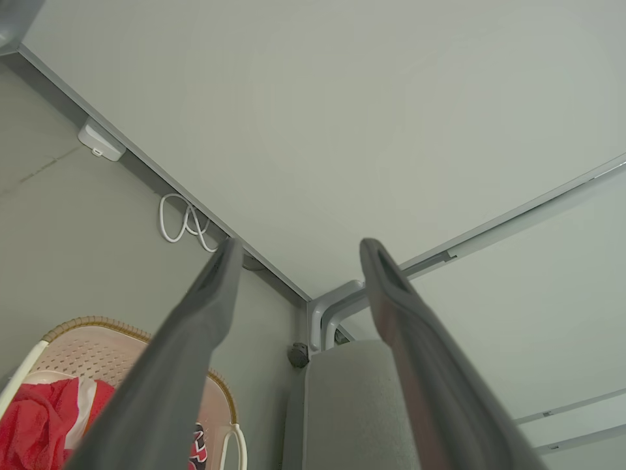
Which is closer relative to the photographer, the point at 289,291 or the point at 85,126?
the point at 85,126

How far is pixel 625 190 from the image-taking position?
0.72 m

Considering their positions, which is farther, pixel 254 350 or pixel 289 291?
pixel 289 291

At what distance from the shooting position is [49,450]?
0.993 feet

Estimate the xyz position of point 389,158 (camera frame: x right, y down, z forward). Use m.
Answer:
(0.170, -0.170, 0.701)

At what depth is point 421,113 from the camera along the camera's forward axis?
25.13 inches

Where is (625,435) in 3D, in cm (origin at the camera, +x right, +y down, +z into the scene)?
(122.2, 78.5, 118.6)

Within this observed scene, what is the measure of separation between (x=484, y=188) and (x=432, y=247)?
202 mm

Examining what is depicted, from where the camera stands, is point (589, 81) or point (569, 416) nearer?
point (589, 81)

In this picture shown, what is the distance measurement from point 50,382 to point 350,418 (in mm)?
478

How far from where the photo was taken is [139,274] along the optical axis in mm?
642

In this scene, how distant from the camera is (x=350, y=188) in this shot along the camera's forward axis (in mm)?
750

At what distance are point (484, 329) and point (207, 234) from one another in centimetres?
94.1

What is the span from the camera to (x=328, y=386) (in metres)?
0.67

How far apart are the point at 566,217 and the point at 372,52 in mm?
636

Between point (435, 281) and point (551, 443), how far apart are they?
42.24 inches

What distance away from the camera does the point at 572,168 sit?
0.70m

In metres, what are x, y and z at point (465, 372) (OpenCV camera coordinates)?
(0.029, 0.026, 0.061)

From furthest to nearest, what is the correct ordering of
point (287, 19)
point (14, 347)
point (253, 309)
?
point (253, 309) → point (287, 19) → point (14, 347)

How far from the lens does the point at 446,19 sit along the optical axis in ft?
1.75

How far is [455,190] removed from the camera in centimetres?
74.9

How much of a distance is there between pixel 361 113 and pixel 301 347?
637 millimetres

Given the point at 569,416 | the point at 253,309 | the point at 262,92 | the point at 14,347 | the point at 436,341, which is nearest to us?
the point at 436,341
